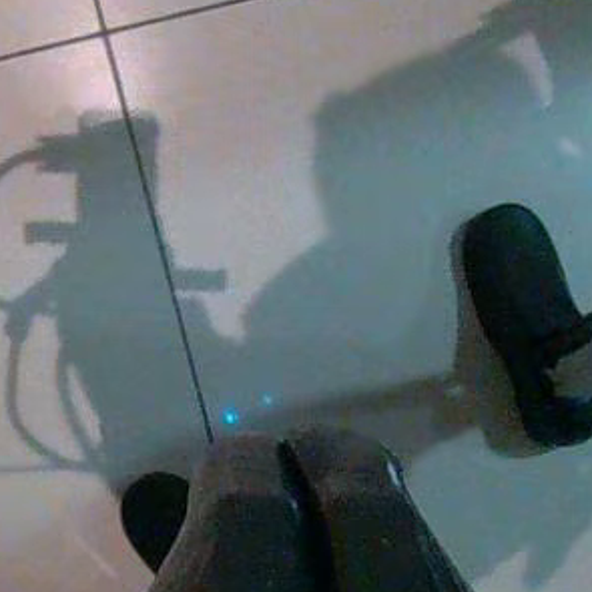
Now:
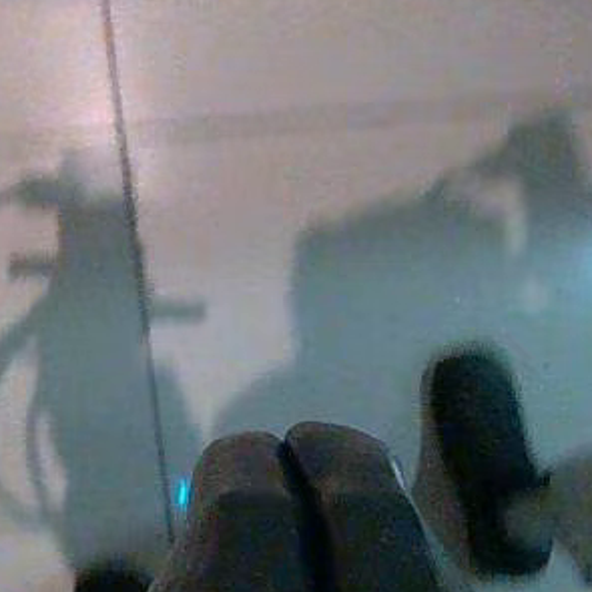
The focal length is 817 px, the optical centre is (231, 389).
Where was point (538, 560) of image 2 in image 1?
out of view
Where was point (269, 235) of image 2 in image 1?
[273, 119]
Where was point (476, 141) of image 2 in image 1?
out of view
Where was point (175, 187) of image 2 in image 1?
[168, 82]
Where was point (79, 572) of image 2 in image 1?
[123, 494]
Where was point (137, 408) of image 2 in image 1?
[160, 317]
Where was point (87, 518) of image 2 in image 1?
[125, 435]
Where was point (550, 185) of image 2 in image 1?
[568, 24]
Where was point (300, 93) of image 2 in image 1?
out of view
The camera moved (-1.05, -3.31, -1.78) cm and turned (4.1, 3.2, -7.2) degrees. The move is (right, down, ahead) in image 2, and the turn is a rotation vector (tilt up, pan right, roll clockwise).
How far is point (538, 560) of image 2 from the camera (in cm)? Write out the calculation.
Match in image 1: out of view, so can't triangulate
Depth ≈ 63.8 cm
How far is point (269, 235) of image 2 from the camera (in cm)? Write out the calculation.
Match in image 1: (273, 119)
Lens distortion: small
With the camera's turn undone = (273, 119) rotated by (-4.1, -3.2, 7.2) degrees = (256, 187)
Parallax in y = 187 - 235 = -48 px
Pixels from centre = 187 - 389 = -202 px
Depth = (focal length · move down - pixels from centre · move ahead) / parallax = (817 · (-3.31) - (-202) · (-1.78)) / (-48) = (-2704.27 - 359.56) / (-48) = -3063.83 / (-48) = 63.8 cm
